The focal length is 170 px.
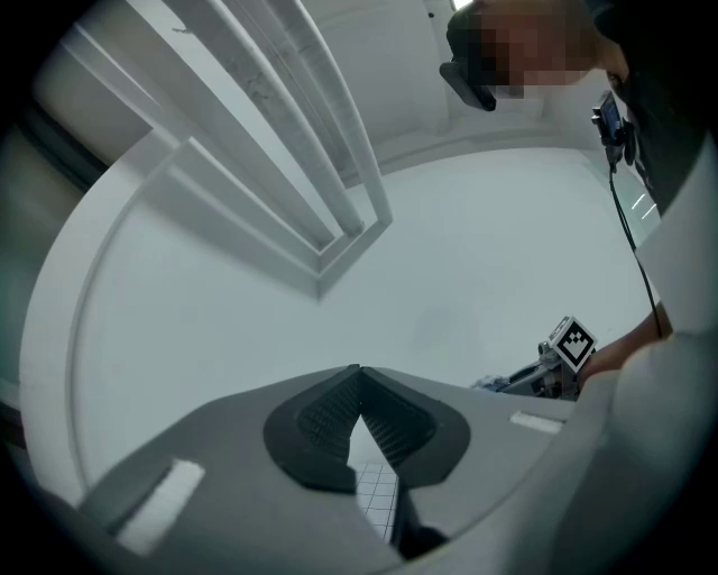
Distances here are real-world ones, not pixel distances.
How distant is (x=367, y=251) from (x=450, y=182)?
791mm

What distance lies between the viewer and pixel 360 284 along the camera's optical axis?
0.97 metres

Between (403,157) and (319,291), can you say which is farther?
(403,157)

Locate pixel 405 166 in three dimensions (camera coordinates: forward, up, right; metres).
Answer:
(1.297, 1.046, 0.415)

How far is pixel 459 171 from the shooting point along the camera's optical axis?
1023mm

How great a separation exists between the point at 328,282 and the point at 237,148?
86.5 centimetres

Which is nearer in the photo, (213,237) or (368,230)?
(213,237)

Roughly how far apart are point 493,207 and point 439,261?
531 mm

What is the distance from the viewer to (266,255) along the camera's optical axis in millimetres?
716

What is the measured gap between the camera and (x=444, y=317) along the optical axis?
2.418ft

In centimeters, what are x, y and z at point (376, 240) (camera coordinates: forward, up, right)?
(105.2, 27.8, 11.2)

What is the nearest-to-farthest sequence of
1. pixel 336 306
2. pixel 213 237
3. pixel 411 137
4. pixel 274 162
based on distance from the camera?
pixel 213 237, pixel 274 162, pixel 336 306, pixel 411 137

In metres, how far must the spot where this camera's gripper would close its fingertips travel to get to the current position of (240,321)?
0.60

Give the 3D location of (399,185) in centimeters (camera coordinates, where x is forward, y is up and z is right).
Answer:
(117.2, 75.7, 31.6)

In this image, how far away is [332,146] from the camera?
157.5 centimetres

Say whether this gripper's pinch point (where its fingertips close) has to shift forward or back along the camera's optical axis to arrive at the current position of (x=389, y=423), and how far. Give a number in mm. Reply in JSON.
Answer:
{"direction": "back", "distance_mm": 34}

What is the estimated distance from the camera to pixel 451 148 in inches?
50.31

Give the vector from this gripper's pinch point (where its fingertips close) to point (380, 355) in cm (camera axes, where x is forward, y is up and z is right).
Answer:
(67.0, -29.1, 9.9)

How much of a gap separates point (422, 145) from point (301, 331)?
2.03 meters

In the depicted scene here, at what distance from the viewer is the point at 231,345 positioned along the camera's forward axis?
1.523 ft

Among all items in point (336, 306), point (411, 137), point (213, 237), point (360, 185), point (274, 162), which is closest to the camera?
point (213, 237)

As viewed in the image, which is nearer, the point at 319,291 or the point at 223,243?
the point at 223,243

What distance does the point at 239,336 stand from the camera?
1.645ft

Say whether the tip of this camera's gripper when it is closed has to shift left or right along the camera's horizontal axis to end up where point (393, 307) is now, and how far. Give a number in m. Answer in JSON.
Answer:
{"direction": "right", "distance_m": 0.168}

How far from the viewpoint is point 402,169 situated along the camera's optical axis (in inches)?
49.88

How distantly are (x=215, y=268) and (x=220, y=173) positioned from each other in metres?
0.43

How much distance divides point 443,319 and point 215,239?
39.09 inches
